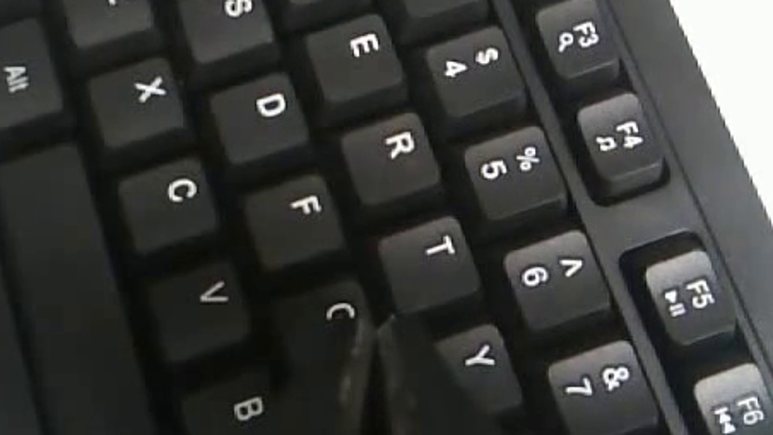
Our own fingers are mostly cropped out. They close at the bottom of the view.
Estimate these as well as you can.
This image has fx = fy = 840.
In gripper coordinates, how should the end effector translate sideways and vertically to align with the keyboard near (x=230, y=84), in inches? Move 1.0in left and 1.5in up.
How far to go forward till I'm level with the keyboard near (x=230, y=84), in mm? About 45mm, forward only.
